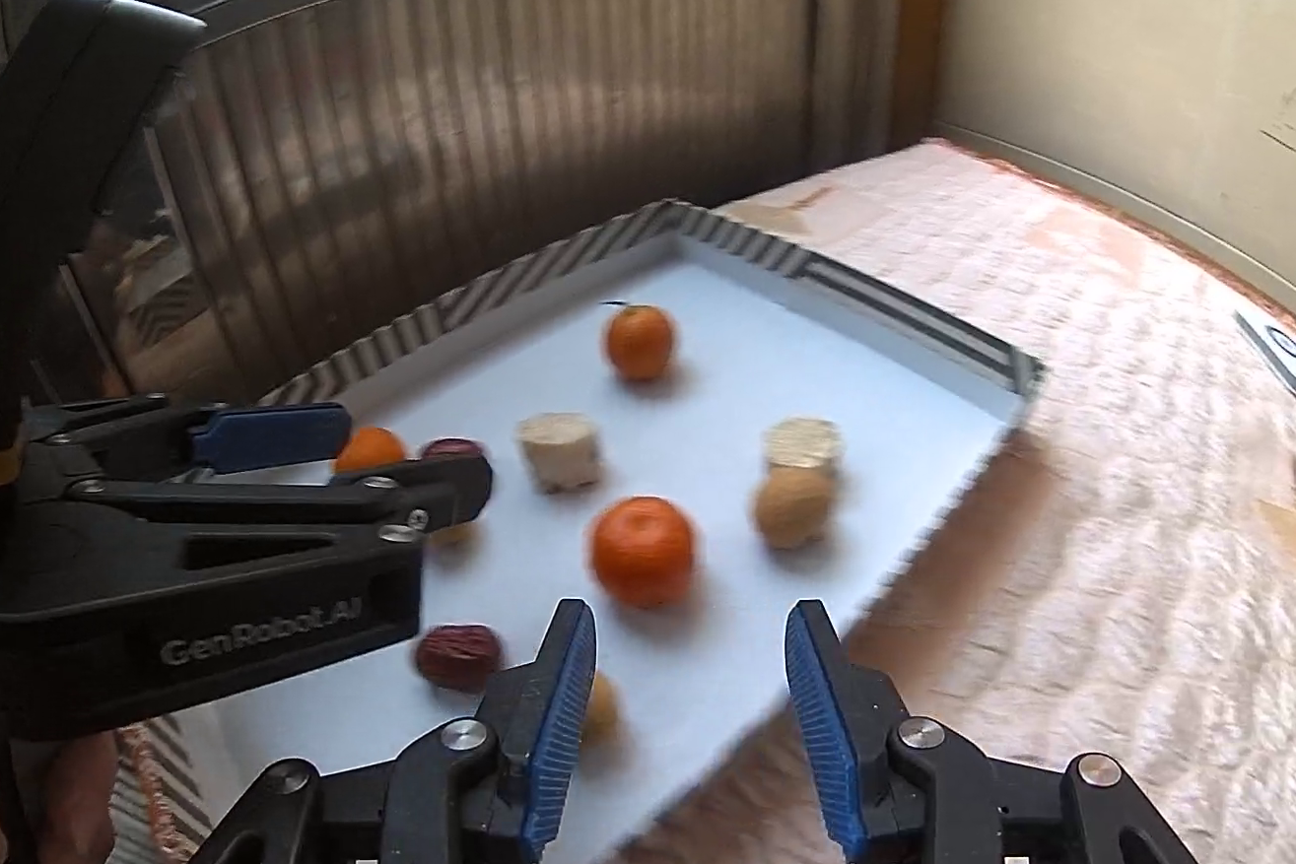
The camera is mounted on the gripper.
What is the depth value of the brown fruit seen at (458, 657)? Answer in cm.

16.1 cm

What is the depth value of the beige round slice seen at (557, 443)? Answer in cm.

20.8 cm

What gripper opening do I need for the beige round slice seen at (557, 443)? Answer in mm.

27 mm

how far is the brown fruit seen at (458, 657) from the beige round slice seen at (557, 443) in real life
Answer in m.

0.081 m

